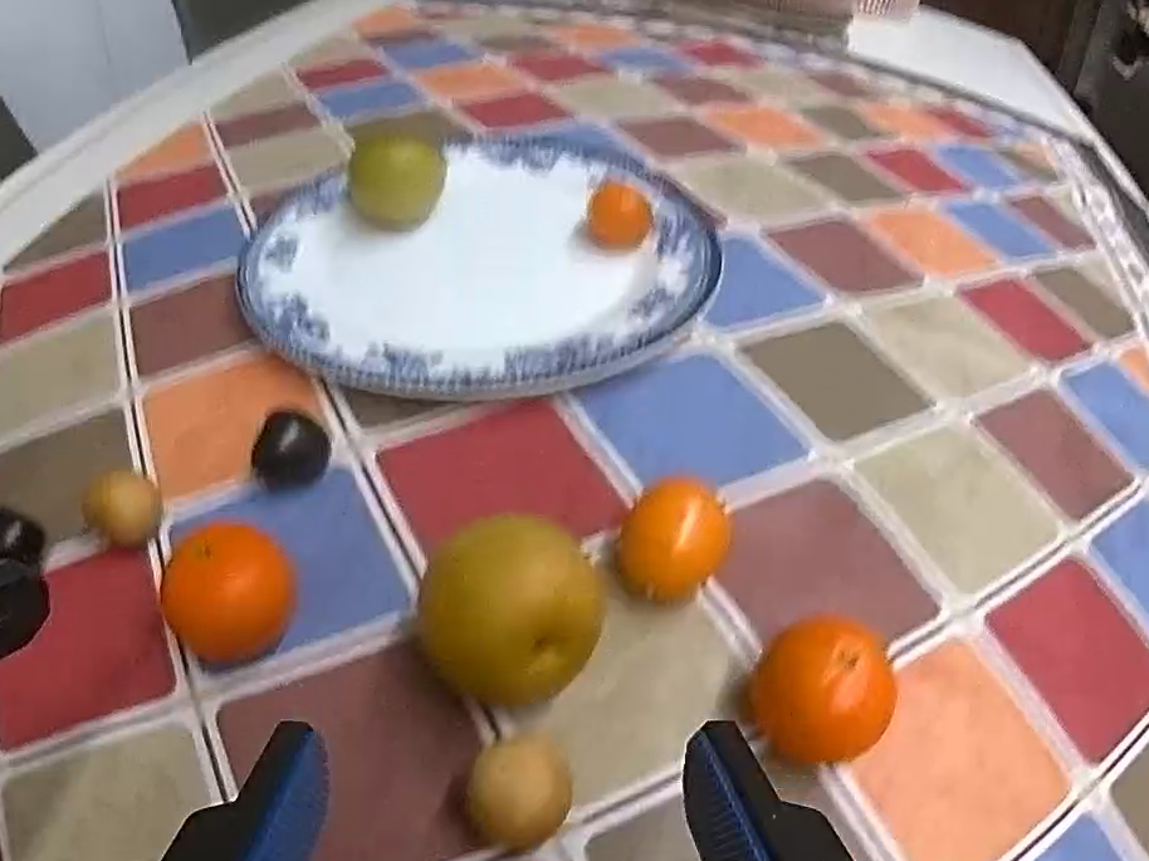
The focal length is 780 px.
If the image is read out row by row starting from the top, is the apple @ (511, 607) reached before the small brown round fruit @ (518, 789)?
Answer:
yes
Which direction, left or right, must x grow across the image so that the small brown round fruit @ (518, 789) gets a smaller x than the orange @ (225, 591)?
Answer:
left
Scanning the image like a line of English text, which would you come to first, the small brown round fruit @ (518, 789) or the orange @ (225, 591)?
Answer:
the orange
